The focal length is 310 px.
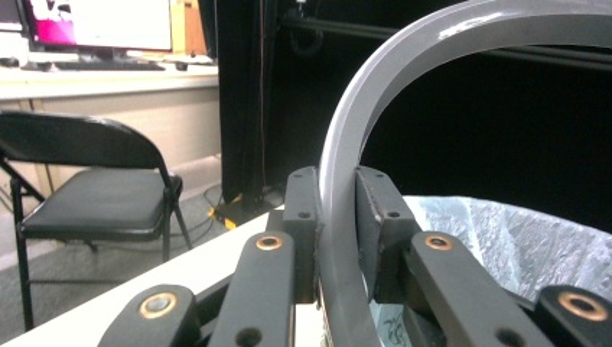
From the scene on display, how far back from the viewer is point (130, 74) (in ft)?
4.518

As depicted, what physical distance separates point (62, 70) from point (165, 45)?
1.785 feet

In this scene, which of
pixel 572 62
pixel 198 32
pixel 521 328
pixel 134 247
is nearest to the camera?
pixel 521 328

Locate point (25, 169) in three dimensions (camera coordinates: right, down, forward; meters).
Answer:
(-1.074, -0.010, 1.187)

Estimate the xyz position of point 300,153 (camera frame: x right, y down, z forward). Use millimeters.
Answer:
(-24, -100, 1689)

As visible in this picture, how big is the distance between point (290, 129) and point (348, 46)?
1.724ft

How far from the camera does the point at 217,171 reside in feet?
6.700

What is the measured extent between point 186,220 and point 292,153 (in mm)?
687

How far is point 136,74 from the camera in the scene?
139.2 centimetres

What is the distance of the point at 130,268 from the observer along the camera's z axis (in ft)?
4.361

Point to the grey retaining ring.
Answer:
(339,180)

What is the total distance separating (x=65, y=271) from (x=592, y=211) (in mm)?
1941

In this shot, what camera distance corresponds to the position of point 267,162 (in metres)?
1.778

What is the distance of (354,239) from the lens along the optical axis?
91mm

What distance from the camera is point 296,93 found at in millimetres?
1598

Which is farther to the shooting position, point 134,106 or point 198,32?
point 198,32

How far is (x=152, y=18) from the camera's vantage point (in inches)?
62.19

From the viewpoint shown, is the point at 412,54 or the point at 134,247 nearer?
the point at 412,54
